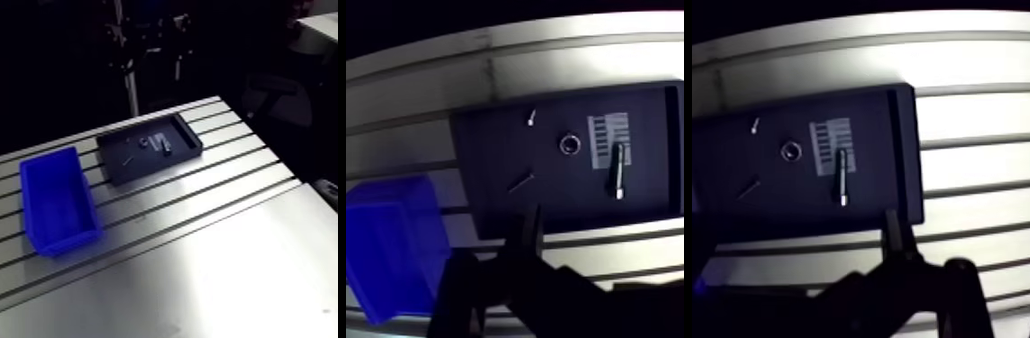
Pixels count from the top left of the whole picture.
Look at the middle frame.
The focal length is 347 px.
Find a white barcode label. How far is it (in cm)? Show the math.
Position in the image: (607, 136)
Opposite edges: (589, 142), (629, 138)
Size in pixels = sqrt((629 - 589)**2 + (142 - 138)**2) = 40 px
Actual size ~ 3.7 cm
Distance from the camera = focal length * actual size / size in pixels = 347 * 3.7 / 40 = 32.1 cm
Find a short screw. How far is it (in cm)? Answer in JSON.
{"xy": [532, 115], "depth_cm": 29.8}
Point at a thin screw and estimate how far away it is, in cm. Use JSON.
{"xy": [522, 181], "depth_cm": 32.1}
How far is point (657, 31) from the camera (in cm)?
28.1
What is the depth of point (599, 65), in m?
0.293
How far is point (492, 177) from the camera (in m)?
0.323
